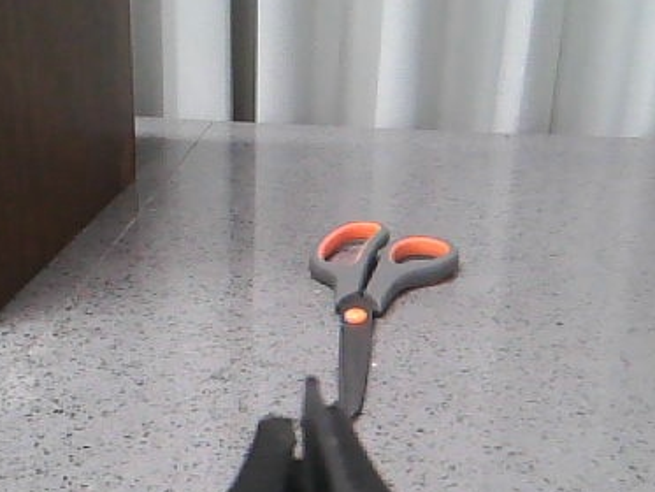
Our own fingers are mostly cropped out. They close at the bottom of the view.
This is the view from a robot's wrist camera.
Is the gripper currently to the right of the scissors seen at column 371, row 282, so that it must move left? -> no
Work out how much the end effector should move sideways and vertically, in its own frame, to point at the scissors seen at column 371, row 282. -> right by 0.035 m, then down by 0.100 m
